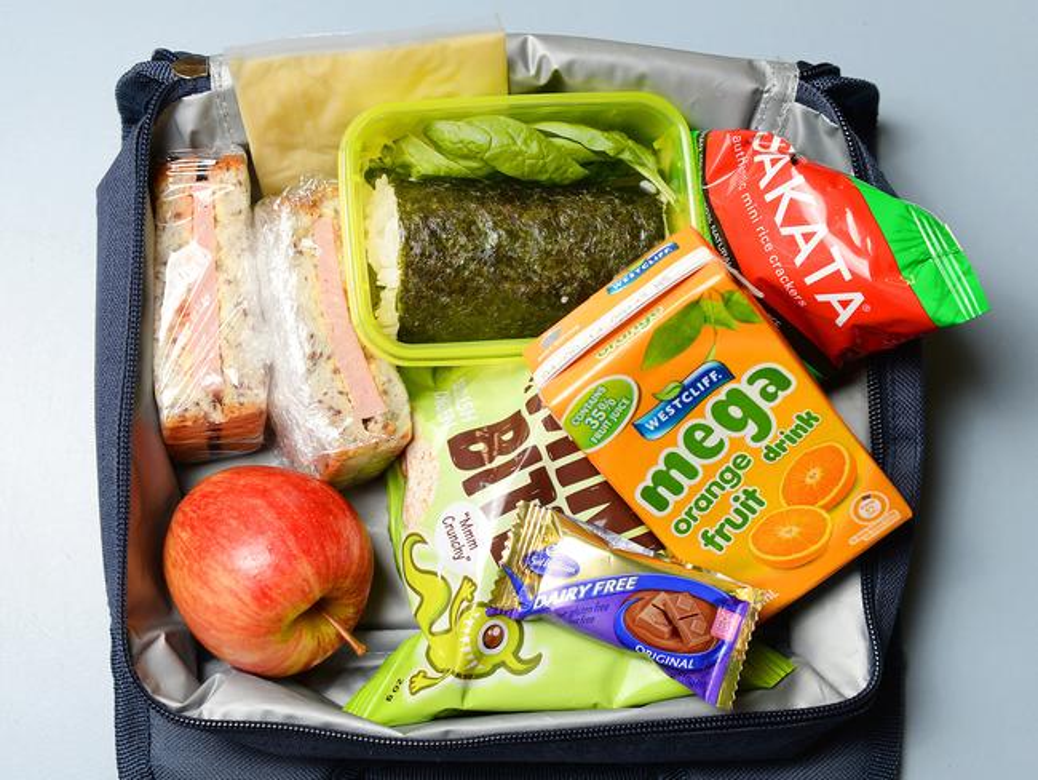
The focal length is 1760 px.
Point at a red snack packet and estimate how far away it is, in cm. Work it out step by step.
Position in the image: (831, 248)
Endpoints: (700, 165), (962, 322)
Size in pixels = sqrt((962 - 700)^2 + (322 - 165)^2) = 305 px
True size: about 10.4 cm
Distance = focal length * true size / size in pixels = 1760 * 10.4 / 305 = 60.0 cm
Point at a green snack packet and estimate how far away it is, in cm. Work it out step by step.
Position in the image: (467, 547)
Endpoints: (460, 368), (521, 710)
Size in pixels = sqrt((521 - 460)^2 + (710 - 368)^2) = 347 px
True size: about 12.1 cm
Distance = focal length * true size / size in pixels = 1760 * 12.1 / 347 = 61.4 cm
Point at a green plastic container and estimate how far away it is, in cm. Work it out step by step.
Position in the image: (553, 106)
Endpoints: (345, 262), (668, 103)
Size in pixels = sqrt((668 - 345)^2 + (262 - 103)^2) = 360 px
True size: about 13.0 cm
Distance = focal length * true size / size in pixels = 1760 * 13.0 / 360 = 63.6 cm
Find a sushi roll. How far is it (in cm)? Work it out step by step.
Position in the image: (499, 251)
Endpoints: (374, 270), (665, 229)
Size in pixels = sqrt((665 - 374)^2 + (270 - 229)^2) = 294 px
True size: about 10.4 cm
Distance = focal length * true size / size in pixels = 1760 * 10.4 / 294 = 62.3 cm
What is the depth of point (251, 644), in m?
0.598
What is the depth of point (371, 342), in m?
0.622
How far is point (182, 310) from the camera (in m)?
0.616
